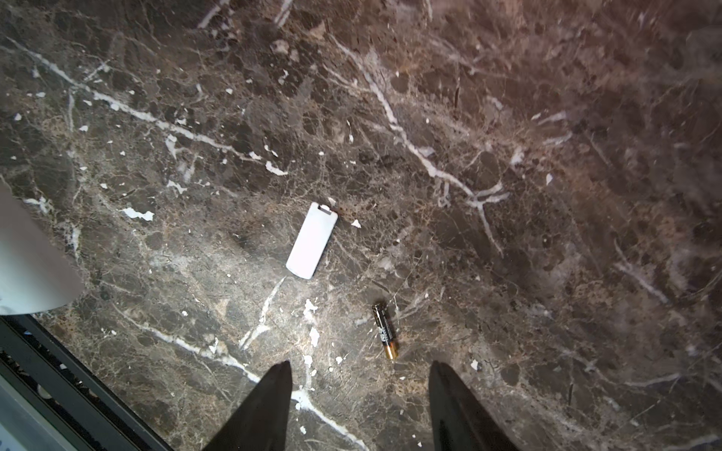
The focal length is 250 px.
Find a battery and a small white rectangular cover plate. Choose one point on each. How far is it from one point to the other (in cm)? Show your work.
Battery: pixel (387, 335), depth ≈ 20.8 cm
Small white rectangular cover plate: pixel (319, 221), depth ≈ 21.4 cm
Offset across the image ≈ 10.4 cm
Depth offset = 21.4 − 20.8 = 0.6 cm
Straight-line distance = √(offset across the image² + depth offset²) = √(10.4² + 0.6²) = 10.4 cm
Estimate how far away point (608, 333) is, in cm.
20.6
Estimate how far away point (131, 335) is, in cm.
23.4
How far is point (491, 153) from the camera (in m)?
0.214
